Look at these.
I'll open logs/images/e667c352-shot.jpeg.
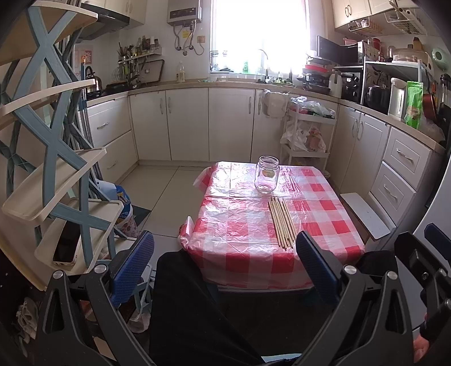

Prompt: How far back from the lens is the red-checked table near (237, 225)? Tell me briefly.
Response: Approximately 476 mm.

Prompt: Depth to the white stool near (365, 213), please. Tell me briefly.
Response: Depth: 731 mm.

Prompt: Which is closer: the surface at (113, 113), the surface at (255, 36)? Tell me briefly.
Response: The surface at (113, 113), I think.

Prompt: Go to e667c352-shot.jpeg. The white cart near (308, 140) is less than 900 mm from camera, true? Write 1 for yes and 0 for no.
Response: 0

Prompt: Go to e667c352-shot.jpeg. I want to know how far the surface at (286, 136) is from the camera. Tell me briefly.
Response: About 1189 mm.

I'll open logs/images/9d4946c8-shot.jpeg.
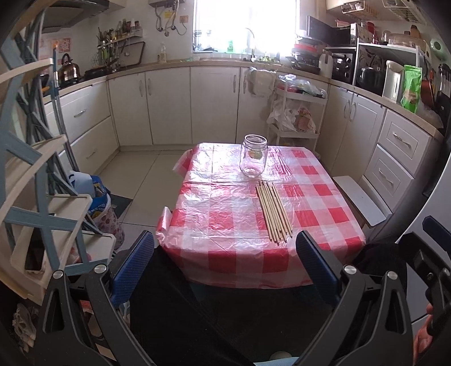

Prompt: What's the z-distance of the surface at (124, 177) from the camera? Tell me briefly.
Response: Around 1207 mm.

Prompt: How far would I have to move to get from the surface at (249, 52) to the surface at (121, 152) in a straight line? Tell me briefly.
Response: Approximately 1642 mm.

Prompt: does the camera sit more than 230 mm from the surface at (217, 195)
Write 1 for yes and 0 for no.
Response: 1

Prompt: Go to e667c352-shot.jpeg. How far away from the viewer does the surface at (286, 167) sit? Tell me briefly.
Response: Approximately 783 mm.

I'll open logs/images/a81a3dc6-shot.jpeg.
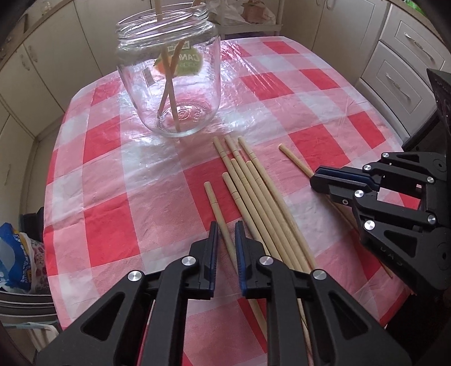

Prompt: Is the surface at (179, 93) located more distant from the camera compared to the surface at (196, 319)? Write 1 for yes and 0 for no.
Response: 1

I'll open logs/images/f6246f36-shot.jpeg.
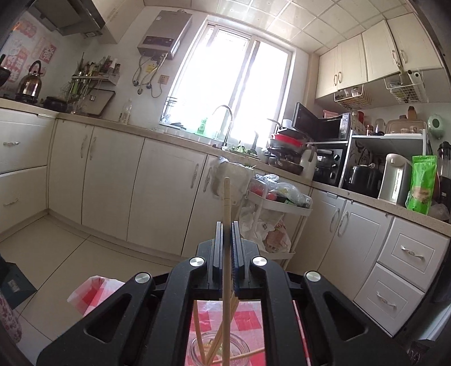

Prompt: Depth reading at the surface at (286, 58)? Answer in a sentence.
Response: Its depth is about 1601 mm.

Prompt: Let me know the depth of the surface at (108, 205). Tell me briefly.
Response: Maybe 907 mm.

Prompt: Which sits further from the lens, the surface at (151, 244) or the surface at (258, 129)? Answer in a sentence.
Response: I'd go with the surface at (258, 129).

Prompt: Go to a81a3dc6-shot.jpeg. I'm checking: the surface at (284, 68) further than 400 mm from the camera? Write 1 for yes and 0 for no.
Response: 0

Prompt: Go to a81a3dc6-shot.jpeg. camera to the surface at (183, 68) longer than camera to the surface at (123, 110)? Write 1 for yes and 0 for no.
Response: 0

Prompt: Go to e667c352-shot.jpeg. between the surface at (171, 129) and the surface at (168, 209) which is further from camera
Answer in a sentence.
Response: The surface at (171, 129), it's more distant.

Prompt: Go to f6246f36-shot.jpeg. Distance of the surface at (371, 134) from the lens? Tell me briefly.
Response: Close to 886 mm.

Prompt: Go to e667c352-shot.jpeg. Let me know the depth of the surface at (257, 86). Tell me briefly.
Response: 1209 mm, roughly.

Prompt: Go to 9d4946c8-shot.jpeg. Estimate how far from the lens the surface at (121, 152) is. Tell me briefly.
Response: Estimated at 1493 mm.

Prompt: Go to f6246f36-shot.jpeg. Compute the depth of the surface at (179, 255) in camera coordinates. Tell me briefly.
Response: About 1047 mm.

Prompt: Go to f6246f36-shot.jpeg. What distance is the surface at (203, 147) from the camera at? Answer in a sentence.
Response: The depth is 964 mm.

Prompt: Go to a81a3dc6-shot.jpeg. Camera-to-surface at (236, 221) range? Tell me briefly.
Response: Looks like 127 mm.

